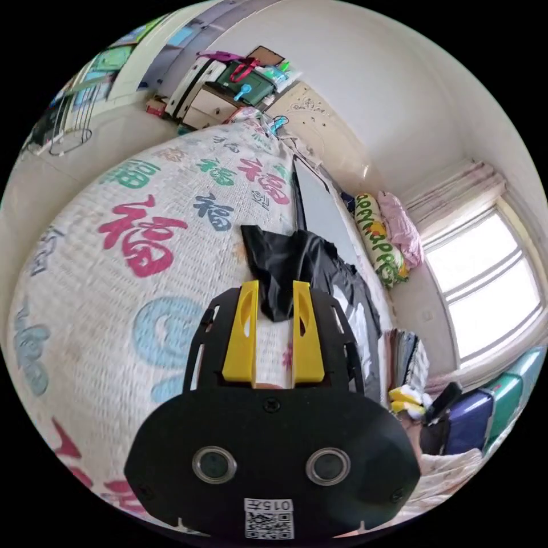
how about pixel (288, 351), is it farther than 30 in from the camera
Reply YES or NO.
NO
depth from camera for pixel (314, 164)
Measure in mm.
1505 mm
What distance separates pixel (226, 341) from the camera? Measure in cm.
7 cm
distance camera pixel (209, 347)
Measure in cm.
7 cm
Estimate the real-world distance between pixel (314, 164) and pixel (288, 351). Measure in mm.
1918 mm
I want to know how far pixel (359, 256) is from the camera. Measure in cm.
113 cm
